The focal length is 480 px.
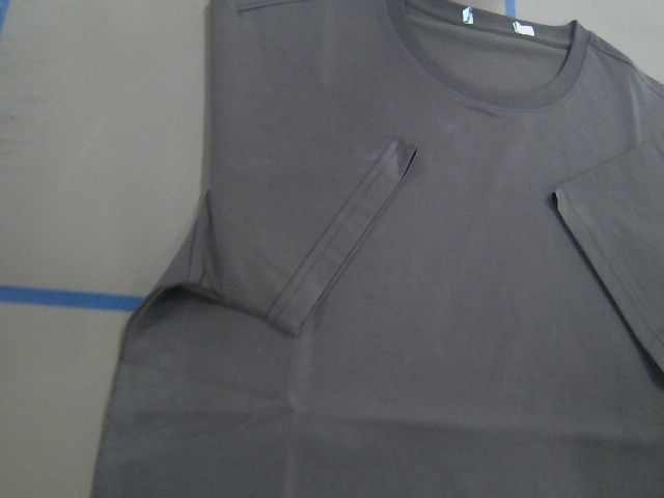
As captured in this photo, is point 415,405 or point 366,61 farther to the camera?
point 366,61

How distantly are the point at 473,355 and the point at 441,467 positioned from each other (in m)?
0.077

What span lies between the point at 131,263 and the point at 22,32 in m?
0.181

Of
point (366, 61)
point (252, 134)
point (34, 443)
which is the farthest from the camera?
point (366, 61)

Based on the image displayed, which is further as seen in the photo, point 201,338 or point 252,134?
point 252,134

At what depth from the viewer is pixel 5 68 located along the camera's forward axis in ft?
1.047

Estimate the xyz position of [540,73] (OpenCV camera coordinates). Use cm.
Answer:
(18.5, -15.9, 43.0)

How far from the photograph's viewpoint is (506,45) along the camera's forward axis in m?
0.428

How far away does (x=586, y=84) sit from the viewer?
17.20 inches

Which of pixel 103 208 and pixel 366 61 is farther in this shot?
pixel 366 61

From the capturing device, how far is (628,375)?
0.361m

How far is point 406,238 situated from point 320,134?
100 mm

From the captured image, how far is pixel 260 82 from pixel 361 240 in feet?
0.463

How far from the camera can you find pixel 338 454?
11.81 inches

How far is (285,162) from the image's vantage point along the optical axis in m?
0.347

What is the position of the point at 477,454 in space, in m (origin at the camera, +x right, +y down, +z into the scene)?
(0.096, 0.135, 0.320)

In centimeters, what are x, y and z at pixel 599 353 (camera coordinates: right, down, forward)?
(20.0, 7.6, 36.1)

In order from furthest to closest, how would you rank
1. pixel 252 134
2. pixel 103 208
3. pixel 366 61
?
pixel 366 61 → pixel 252 134 → pixel 103 208

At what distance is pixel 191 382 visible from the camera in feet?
0.958

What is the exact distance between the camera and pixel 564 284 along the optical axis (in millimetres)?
371

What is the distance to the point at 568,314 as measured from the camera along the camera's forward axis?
364 millimetres

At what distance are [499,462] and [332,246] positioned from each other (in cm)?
18.3

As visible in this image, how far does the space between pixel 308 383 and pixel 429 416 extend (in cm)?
8.4
